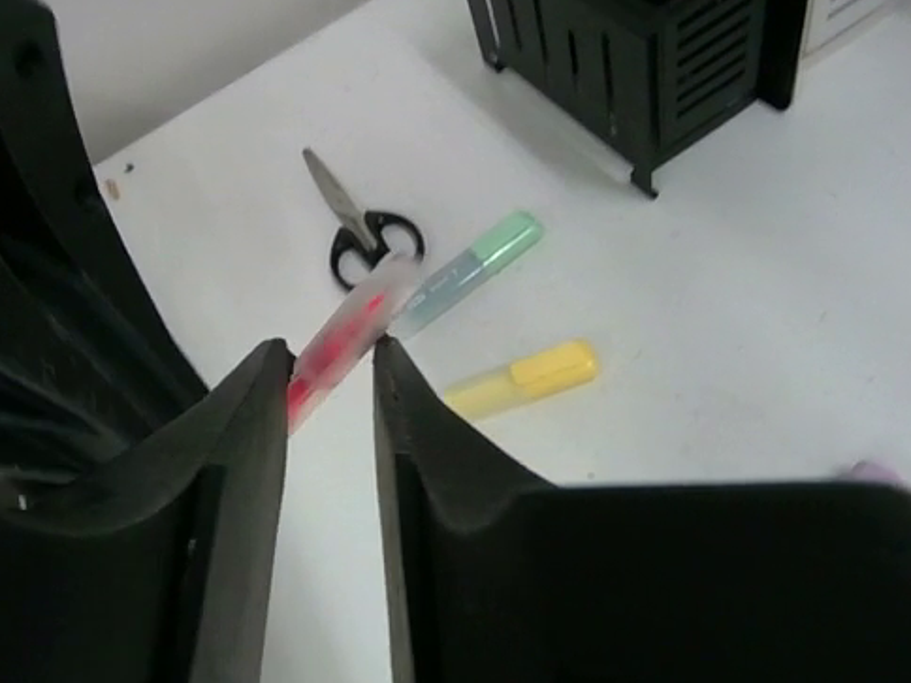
Would you need to slide right to line up with the green marker at pixel column 518, row 230? yes
Determine the axial distance between the fingertips and the yellow marker at pixel column 561, row 367. Use centimeters. Leave out the unit. 13.0
Before grasping the yellow marker at pixel column 561, row 367, does the gripper need to go left? no
how far in front of the tool tip is the green marker at pixel column 518, row 230, along the approach
Use centimeters. Leave out the unit. 22.7
